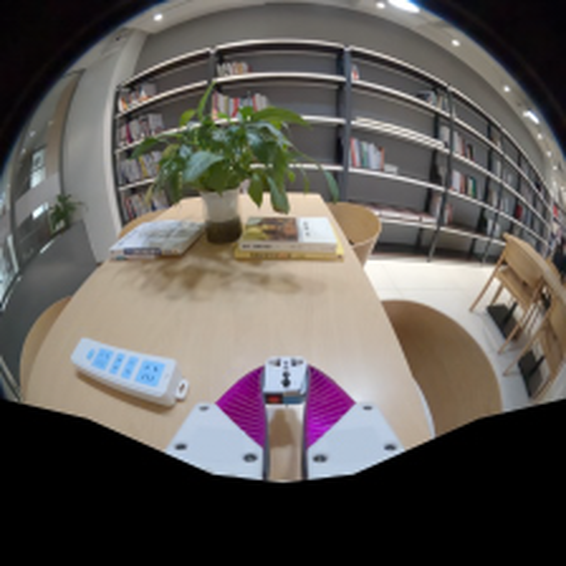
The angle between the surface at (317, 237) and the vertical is 86 degrees.
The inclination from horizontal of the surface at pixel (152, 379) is 1 degree.
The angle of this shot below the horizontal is 36 degrees.
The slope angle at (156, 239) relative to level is 1 degree.
